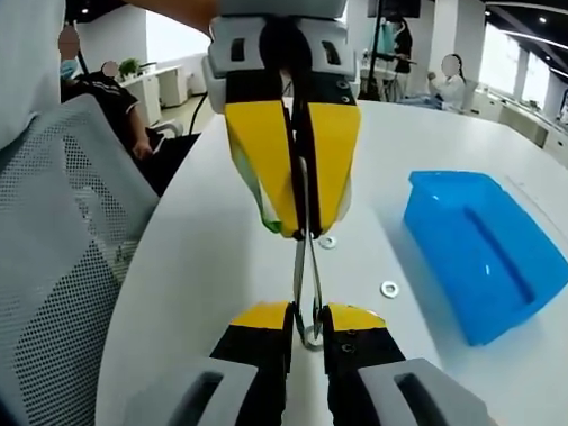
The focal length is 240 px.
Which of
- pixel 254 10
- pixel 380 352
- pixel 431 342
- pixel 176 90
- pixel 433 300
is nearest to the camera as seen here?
pixel 380 352

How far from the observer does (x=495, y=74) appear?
2707mm

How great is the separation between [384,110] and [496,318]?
0.60 meters

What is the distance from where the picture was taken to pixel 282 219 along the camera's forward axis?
0.07 meters

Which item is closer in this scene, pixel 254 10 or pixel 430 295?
pixel 254 10

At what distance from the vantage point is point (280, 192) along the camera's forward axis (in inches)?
2.90

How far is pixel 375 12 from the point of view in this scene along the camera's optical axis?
4.278 ft

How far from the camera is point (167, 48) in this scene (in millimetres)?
3301

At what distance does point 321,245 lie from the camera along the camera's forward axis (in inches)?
8.04

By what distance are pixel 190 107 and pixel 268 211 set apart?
13.275 feet

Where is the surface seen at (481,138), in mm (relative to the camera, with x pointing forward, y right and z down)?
(455, 532, -195)

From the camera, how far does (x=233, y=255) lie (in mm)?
197

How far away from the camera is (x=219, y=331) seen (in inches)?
5.68

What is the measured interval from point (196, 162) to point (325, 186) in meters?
0.30

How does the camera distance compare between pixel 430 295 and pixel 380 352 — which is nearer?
pixel 380 352

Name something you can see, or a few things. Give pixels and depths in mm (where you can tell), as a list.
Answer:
- washer (389,287): 166 mm
- tweezers (305,282)
- grey mesh office chair (50,261)

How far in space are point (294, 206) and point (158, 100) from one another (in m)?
3.75

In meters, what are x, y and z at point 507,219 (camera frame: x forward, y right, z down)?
(0.168, 0.234, 0.012)
